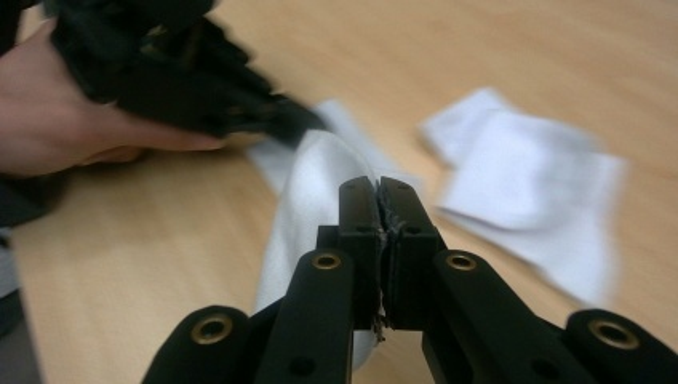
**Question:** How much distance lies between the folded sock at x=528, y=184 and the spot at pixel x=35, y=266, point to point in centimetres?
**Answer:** 29.3 centimeters

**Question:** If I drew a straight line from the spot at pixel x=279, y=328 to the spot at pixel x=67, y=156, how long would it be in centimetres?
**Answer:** 19.2 centimeters

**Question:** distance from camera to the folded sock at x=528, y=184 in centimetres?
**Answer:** 21.1 centimeters

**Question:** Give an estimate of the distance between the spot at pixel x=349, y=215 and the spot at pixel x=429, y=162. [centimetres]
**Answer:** 15.6 centimeters

